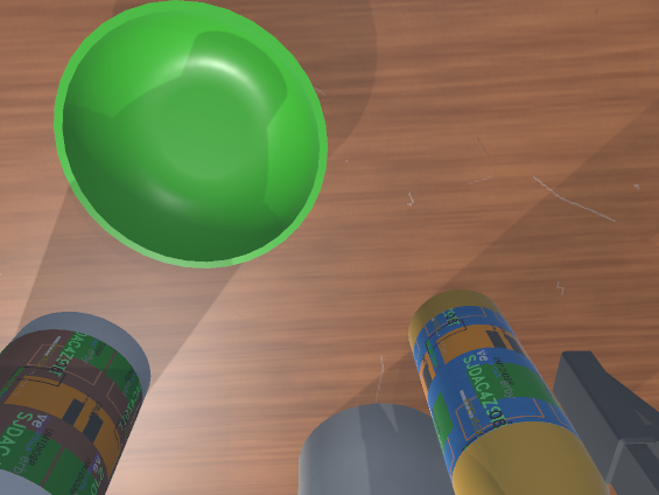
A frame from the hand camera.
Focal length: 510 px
From the lens, the bottle at column 506, row 437 is about seventeen centimetres away.
From the lens, the bowl at column 190, row 134 is about twenty-one centimetres away.
From the lens, point column 232, row 373 is about twenty-seven centimetres away.
From the lens, point column 423, row 262 is about twenty-four centimetres away.
From the lens, point column 545, row 480 is about fifteen centimetres away.
From the lens, point column 517, row 395 is about eighteen centimetres away.
